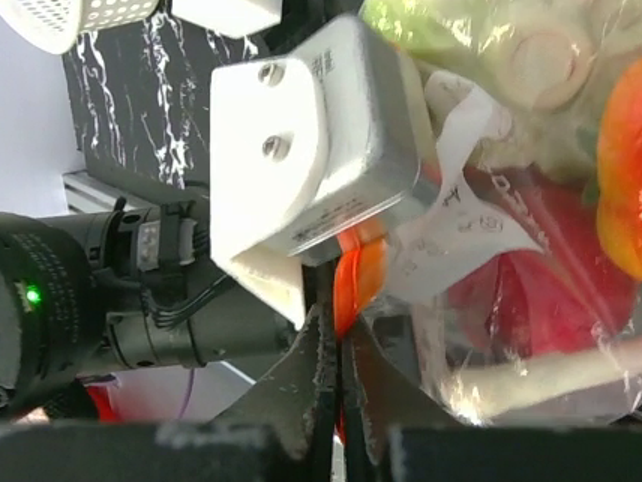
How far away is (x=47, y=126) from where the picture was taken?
30.68 inches

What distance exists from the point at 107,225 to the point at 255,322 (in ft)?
0.191

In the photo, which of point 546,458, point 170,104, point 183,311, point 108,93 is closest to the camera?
point 546,458

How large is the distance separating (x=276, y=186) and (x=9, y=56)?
2.439 feet

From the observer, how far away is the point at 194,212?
0.661ft

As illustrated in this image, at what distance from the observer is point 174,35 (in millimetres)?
507

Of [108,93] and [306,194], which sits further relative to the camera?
[108,93]

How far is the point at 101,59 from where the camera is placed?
62.8cm

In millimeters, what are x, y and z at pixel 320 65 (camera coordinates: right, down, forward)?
(0, -35, 118)

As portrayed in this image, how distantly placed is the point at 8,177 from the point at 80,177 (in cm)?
8.6

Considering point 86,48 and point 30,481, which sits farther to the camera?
point 86,48

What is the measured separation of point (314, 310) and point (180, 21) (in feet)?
1.380

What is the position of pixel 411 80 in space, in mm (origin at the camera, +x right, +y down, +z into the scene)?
(20, -35, 127)

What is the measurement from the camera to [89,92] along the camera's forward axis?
0.674 metres

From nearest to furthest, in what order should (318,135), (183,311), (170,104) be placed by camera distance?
(318,135)
(183,311)
(170,104)

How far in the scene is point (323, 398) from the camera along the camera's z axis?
0.090 meters

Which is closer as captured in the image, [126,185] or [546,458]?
[546,458]

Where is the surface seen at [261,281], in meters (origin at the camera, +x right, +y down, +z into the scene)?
(-0.013, 0.009, 0.136)

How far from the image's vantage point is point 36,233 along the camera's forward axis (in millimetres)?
161

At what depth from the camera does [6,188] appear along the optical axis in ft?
2.517

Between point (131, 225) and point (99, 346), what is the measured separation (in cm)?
4.0

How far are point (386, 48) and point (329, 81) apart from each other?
16 mm

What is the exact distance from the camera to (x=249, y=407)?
0.086 metres
